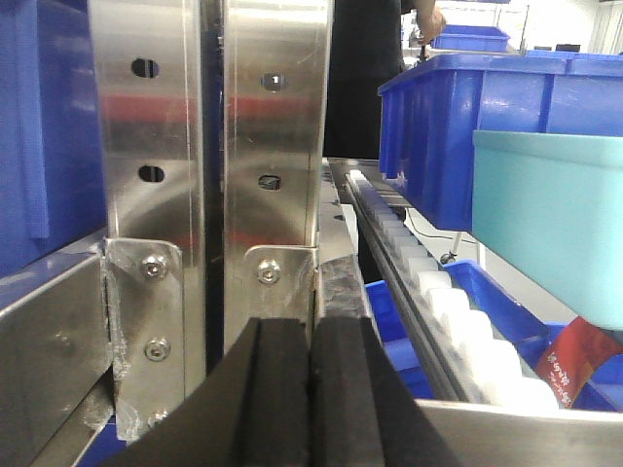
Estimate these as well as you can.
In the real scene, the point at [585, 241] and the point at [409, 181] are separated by 35.1 centimetres, point to point.
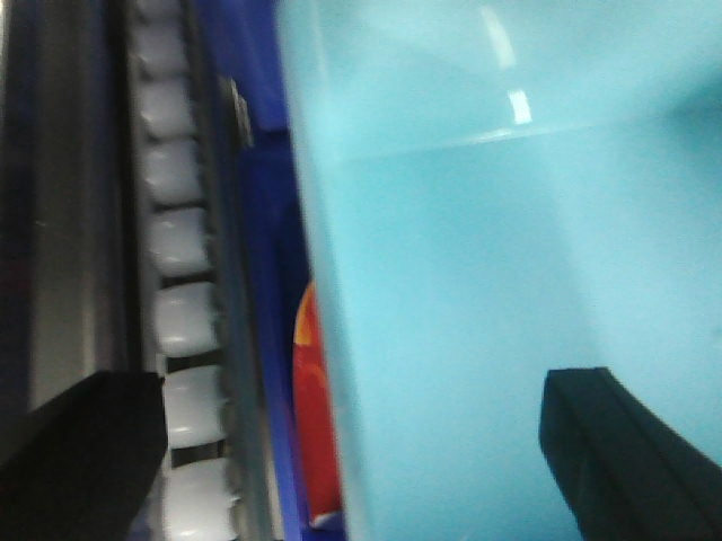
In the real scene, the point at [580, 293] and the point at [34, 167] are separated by 27.4 centimetres, point to point.
